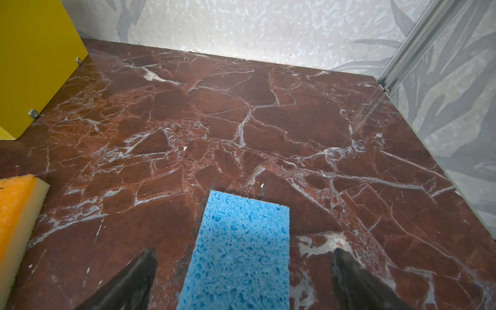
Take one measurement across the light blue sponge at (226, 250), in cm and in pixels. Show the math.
Physical size: about 7.7 cm
Endpoints: (193, 250), (288, 250)
Apparent size = 288 - 193 = 95 px
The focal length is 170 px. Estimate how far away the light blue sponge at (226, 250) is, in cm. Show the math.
Distance from the camera = focal length * physical size / apparent size = 170 * 7.7 / 95 = 13.8 cm
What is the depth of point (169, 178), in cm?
18.8
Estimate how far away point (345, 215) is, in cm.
18.2
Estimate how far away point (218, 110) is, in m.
0.26
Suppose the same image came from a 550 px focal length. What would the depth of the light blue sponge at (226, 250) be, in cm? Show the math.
Distance from the camera = focal length * physical size / apparent size = 550 * 7.7 / 95 = 44.6 cm
